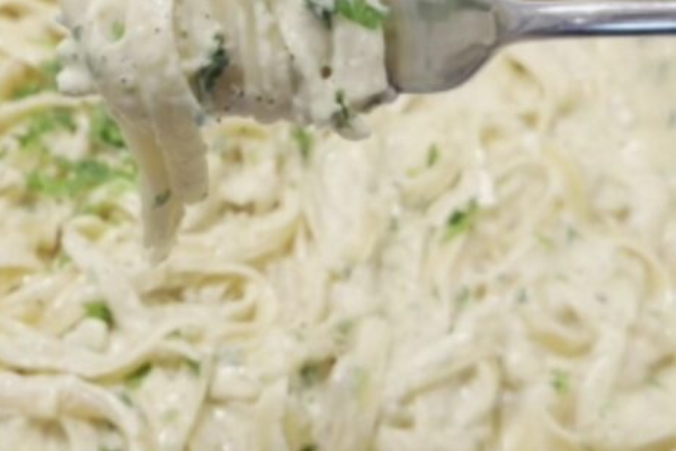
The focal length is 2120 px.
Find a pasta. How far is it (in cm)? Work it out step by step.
Location: (216, 36)
Edges: (64, 62), (376, 5)
Apparent size = √((376 − 64)² + (62 − 5)²) = 317 px
Real size ≈ 5.8 cm
Depth = focal length × real size / apparent size = 2120 × 5.8 / 317 = 38.8 cm
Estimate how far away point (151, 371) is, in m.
0.44
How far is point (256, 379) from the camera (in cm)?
43.7
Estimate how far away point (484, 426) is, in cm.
43.9
